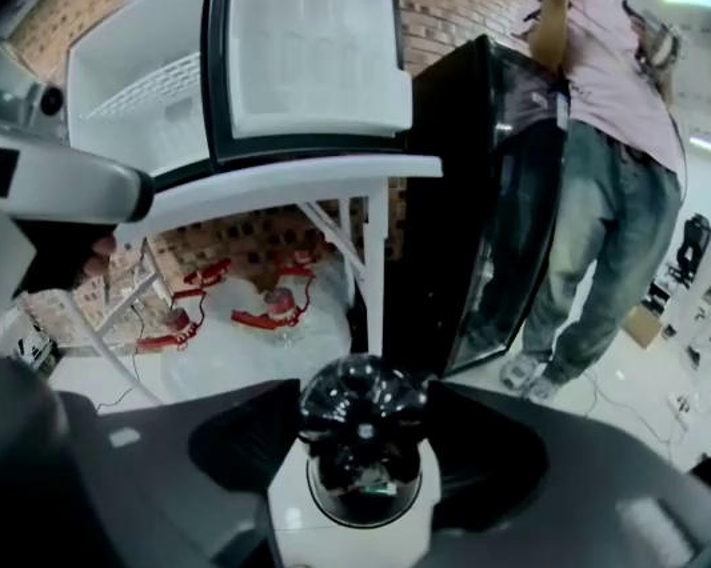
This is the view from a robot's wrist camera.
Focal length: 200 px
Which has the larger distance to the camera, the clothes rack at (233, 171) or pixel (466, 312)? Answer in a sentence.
This image doesn't seem to have a clothes rack in it.
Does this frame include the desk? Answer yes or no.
yes
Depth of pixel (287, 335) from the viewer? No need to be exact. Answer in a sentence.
The depth of pixel (287, 335) is 39 centimetres.
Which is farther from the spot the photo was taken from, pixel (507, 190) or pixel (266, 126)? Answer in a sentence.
Looking at pixel (507, 190) and pixel (266, 126), the one further back is pixel (507, 190).
